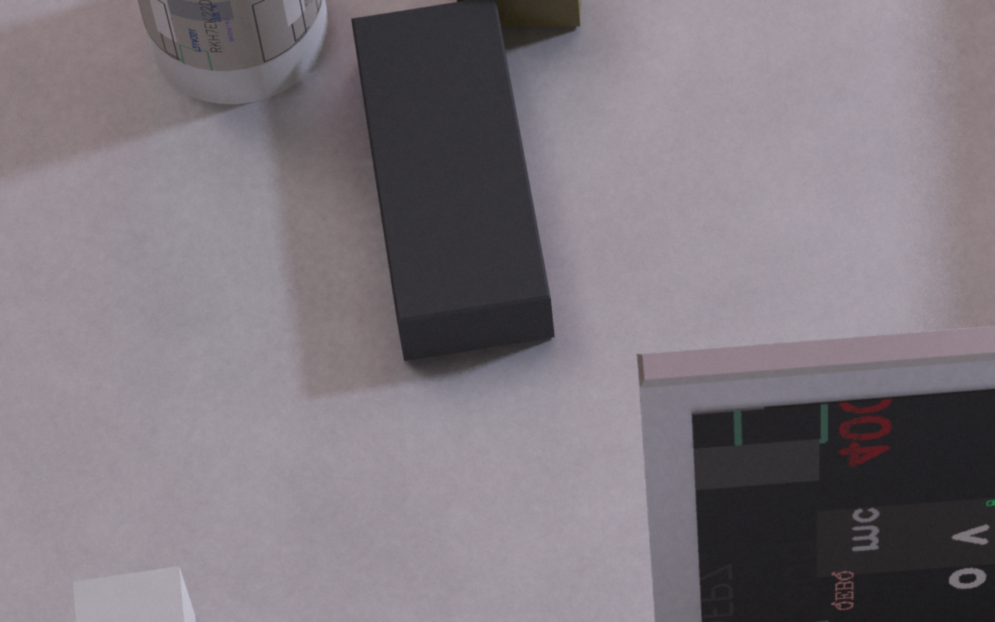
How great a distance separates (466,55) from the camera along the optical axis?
0.855 meters

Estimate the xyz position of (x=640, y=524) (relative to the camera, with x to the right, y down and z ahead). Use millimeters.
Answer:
(35, 53, 798)

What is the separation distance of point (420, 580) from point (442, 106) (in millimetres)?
131

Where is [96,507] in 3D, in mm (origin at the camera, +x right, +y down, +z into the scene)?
(-101, 49, 811)

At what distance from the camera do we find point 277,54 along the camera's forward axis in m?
0.864

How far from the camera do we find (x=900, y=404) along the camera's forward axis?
1.908 feet

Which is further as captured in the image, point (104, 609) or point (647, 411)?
point (104, 609)

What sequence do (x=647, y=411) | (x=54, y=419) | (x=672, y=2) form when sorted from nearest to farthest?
(x=647, y=411), (x=54, y=419), (x=672, y=2)

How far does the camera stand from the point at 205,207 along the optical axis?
859 mm

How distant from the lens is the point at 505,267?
81.8 cm

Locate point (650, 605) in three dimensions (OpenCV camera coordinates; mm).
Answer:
(37, 72, 785)

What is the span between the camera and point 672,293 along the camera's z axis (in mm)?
834

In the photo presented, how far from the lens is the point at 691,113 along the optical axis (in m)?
0.864

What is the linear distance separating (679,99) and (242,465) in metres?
0.157

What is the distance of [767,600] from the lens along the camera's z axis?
0.625 metres

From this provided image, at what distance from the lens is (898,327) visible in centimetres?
82.3

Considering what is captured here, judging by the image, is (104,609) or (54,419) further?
(54,419)

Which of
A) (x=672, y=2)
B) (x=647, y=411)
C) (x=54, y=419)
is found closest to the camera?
(x=647, y=411)

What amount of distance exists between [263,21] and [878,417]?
312 mm

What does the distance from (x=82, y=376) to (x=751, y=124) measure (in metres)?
0.189

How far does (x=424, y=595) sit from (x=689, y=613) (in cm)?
17.2

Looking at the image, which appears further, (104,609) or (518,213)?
(518,213)

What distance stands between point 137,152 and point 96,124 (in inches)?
0.62
